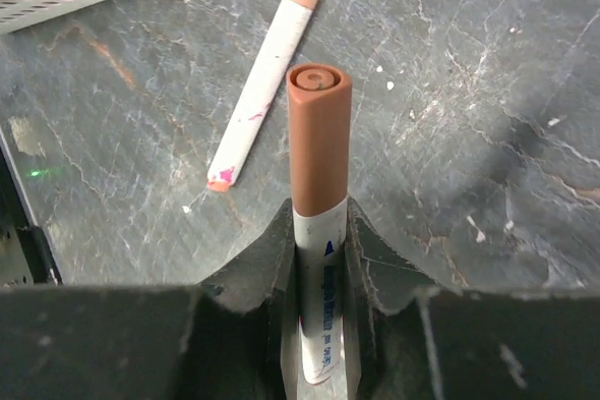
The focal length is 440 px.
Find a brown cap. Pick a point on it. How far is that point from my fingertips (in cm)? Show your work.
Where the fingertips would meet: pixel (322, 206), depth ≈ 15.0 cm
Brown cap: pixel (318, 102), depth ≈ 7.7 cm
Forward = object depth − fingertip depth = 7.7 − 15.0 = -7.3 cm
Right of the fingertips ≈ 0.0 cm
Down from the fingertips ≈ -2.6 cm
Straight-line distance = √(forward² + right² + down²) = √((-7.3)² + 0.0² + (-2.6)²) = 7.7 cm
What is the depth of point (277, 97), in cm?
19.0
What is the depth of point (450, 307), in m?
0.034
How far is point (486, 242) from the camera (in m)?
0.144
